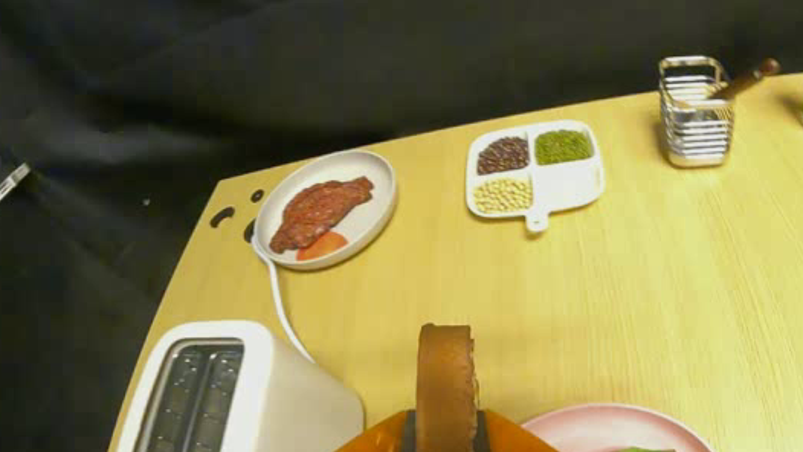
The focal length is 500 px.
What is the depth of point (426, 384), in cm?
12.8
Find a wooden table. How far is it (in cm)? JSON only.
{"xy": [762, 281], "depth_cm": 39.5}
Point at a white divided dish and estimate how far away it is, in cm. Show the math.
Pixel: (535, 171)
Opposite edges: (465, 192), (603, 164)
Size in the image = sqrt((603 - 465)^2 + (192 - 164)^2) = 141 px
Physical size: about 16.3 cm
Depth = focal length * physical size / size in the image = 500 * 16.3 / 141 = 57.8 cm
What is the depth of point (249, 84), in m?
0.674
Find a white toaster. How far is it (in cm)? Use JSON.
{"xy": [220, 435], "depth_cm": 24.7}
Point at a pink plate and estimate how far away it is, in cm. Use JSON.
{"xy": [602, 423], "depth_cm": 33.7}
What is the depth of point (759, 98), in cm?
56.4
